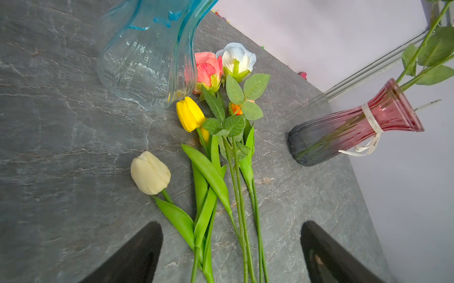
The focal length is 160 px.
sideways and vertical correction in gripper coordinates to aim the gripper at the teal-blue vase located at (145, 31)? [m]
Left 0.075 m, up 0.105 m

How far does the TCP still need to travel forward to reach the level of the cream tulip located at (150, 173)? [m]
0.072 m

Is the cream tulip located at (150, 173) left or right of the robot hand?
Left

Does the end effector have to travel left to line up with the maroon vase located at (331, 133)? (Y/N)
N

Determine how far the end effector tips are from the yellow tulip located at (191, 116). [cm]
15.3 cm

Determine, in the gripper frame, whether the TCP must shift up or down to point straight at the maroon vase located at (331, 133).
Down

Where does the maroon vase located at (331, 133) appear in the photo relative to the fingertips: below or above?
Above

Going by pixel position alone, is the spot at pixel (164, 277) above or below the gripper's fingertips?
Below

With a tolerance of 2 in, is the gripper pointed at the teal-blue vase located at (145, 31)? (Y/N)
N

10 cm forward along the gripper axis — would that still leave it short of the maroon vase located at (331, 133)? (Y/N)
Y

